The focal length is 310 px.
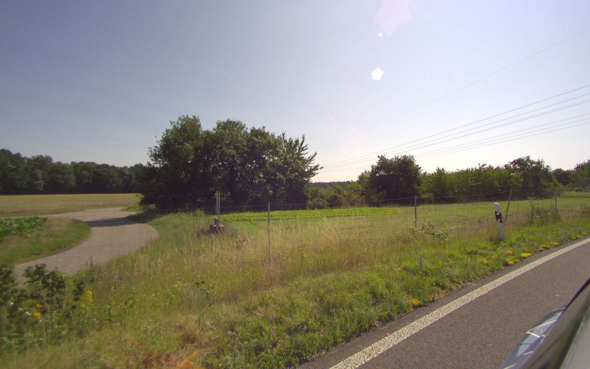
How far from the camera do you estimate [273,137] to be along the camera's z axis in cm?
3194

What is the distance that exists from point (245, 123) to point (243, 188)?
7743mm

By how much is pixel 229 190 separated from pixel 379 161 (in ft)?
81.0

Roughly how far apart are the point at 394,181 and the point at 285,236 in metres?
31.5

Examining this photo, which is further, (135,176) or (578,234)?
(135,176)

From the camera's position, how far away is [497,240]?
7394 mm

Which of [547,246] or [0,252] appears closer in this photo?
[547,246]

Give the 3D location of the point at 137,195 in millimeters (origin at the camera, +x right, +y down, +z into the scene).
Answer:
(-13666, 943, 26288)

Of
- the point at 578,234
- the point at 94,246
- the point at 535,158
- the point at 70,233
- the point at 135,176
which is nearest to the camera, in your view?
the point at 578,234

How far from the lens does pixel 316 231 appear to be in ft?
58.7

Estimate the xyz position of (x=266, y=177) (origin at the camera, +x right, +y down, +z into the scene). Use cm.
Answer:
(-283, -67, 3009)

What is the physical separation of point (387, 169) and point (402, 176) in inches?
90.7

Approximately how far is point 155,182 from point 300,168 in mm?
15537

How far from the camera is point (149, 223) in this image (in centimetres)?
2119

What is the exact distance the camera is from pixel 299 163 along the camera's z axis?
32.4 metres

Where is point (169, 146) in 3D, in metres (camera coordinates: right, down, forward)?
(-11.00, -3.18, 26.55)

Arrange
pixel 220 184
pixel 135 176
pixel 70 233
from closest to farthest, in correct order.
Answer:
pixel 70 233, pixel 135 176, pixel 220 184

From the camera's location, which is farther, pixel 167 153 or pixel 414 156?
pixel 414 156

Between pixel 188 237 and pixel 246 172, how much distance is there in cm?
1434

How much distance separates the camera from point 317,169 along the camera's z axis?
36970 millimetres

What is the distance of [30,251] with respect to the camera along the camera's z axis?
11857 millimetres

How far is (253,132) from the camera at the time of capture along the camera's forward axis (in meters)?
32.1

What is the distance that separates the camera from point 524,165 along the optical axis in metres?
56.0
